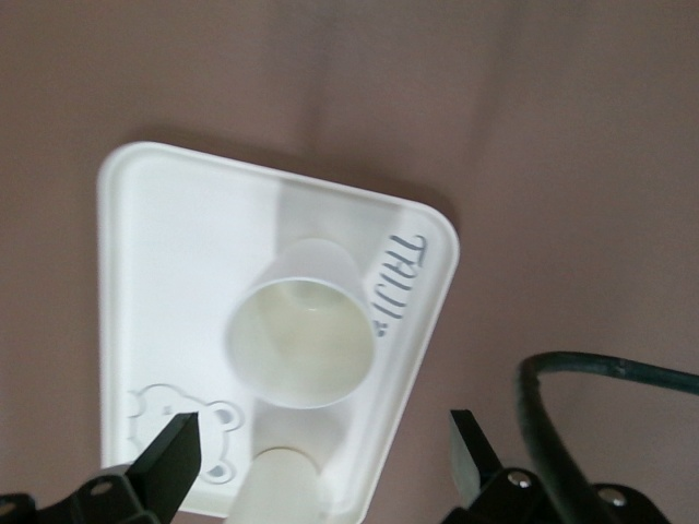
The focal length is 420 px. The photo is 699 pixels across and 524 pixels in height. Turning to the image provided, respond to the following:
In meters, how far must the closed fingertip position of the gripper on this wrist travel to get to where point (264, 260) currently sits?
0.140

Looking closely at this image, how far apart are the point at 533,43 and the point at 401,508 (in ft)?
1.233

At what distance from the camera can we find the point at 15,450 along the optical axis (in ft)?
1.190

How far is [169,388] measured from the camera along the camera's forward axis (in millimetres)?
327

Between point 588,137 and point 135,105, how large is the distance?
26.6cm

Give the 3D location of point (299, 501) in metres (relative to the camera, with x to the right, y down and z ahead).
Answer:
(-0.040, 0.180, 0.318)

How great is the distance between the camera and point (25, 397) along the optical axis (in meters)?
0.339

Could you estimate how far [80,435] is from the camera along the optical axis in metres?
0.354

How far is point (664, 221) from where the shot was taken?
265mm

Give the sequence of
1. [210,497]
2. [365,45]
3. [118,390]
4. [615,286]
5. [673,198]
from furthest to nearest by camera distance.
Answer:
[210,497] → [118,390] → [615,286] → [673,198] → [365,45]

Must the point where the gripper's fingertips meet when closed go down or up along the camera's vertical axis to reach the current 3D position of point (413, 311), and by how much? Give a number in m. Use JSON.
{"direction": "up", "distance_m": 0.027}

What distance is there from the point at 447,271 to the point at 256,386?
0.139m

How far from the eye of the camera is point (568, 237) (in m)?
0.271

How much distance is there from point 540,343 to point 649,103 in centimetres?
16.6

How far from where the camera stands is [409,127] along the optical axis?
0.811 feet

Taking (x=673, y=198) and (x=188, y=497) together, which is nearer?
(x=673, y=198)

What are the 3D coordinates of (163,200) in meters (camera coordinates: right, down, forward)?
(-0.119, -0.040, 0.265)

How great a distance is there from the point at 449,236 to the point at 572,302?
10.4 centimetres

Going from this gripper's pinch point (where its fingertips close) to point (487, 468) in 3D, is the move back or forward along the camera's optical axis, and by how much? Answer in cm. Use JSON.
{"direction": "back", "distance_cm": 5.1}

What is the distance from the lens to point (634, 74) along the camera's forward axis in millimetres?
232

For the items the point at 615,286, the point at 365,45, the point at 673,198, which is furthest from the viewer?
the point at 615,286

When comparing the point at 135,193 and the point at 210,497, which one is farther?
the point at 210,497

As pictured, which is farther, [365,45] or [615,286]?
[615,286]

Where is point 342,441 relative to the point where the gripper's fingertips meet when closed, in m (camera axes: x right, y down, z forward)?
(0.003, 0.086, 0.181)

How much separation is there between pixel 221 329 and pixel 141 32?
0.191 meters

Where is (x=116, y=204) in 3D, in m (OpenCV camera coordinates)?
(-0.148, -0.037, 0.264)

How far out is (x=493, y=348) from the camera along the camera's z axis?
0.307m
